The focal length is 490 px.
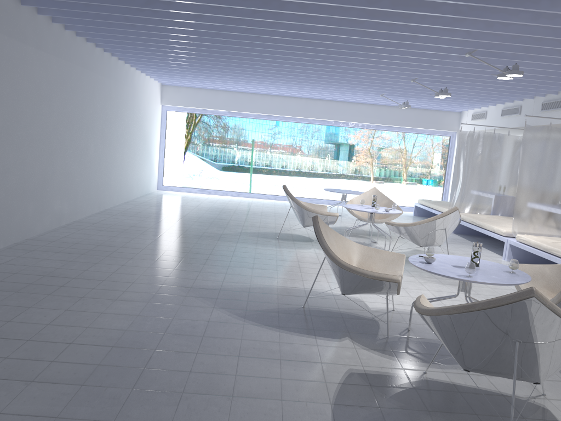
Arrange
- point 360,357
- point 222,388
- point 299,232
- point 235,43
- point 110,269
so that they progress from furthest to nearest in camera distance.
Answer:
point 299,232 > point 235,43 > point 110,269 > point 360,357 > point 222,388

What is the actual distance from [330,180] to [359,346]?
33.7 ft

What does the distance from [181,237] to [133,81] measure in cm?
406

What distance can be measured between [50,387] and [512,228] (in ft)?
19.9

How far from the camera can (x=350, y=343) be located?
128 inches

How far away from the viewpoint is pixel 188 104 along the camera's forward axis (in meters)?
11.3

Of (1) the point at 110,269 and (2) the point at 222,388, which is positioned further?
(1) the point at 110,269

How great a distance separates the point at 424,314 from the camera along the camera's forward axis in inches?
98.9

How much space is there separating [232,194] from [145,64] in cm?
410

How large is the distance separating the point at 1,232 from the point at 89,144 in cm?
246

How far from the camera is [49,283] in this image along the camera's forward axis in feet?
13.0

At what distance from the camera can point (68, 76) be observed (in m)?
6.18

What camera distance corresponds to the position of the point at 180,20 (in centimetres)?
497

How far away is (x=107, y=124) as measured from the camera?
7.77 m

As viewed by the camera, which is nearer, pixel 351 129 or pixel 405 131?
pixel 405 131

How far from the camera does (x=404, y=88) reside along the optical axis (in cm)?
852

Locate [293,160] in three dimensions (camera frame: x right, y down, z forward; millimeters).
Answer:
(366, -1351, 13238)

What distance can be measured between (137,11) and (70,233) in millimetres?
2735

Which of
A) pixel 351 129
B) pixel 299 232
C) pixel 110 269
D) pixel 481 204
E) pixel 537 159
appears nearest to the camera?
pixel 110 269

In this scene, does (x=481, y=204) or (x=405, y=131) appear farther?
(x=405, y=131)

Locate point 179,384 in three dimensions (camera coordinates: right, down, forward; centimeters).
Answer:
(-52, 90, 252)

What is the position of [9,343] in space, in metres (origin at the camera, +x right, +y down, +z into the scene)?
(-1.57, 0.77, 2.81)

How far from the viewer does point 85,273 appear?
432 cm
